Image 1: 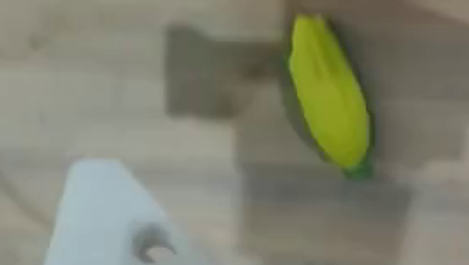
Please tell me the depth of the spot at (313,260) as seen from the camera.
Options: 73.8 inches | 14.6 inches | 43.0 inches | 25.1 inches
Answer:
14.6 inches
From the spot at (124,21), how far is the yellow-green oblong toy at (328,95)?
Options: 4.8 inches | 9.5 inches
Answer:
4.8 inches
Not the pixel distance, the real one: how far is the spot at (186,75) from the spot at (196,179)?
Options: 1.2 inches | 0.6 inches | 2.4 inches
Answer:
2.4 inches
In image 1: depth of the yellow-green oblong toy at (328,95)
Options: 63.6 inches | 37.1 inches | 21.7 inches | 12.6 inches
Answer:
12.6 inches
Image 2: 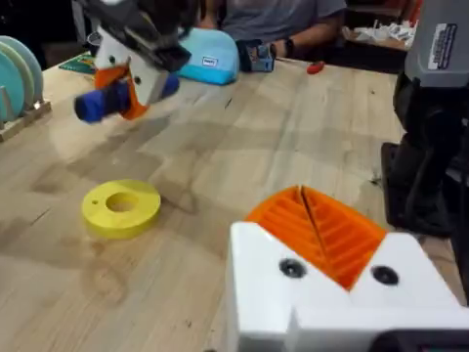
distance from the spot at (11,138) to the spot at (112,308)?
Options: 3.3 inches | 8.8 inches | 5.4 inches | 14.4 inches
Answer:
14.4 inches
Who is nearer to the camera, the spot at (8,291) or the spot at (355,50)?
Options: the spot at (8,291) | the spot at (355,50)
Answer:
the spot at (8,291)
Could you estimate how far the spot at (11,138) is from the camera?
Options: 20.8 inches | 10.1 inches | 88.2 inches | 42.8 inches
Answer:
20.8 inches
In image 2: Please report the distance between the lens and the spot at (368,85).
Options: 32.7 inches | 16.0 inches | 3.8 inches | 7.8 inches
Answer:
32.7 inches
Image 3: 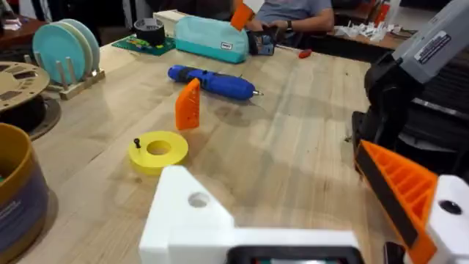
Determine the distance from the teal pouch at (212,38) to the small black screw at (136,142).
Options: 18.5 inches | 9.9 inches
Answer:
18.5 inches
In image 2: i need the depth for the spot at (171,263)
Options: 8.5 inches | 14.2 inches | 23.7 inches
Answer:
14.2 inches
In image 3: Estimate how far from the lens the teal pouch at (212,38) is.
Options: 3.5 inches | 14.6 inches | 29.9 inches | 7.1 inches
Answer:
29.9 inches
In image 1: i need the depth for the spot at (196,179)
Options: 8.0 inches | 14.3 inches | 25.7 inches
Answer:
14.3 inches
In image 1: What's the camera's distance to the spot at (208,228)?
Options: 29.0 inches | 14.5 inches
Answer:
14.5 inches
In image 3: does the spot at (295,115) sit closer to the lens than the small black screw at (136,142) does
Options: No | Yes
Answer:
No
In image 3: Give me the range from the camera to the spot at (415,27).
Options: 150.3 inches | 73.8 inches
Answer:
73.8 inches
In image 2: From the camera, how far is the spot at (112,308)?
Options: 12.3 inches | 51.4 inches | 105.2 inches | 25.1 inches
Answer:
12.3 inches
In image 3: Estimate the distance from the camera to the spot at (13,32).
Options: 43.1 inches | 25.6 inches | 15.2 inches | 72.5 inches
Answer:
43.1 inches
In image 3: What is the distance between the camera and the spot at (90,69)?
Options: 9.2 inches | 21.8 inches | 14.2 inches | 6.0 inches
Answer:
21.8 inches
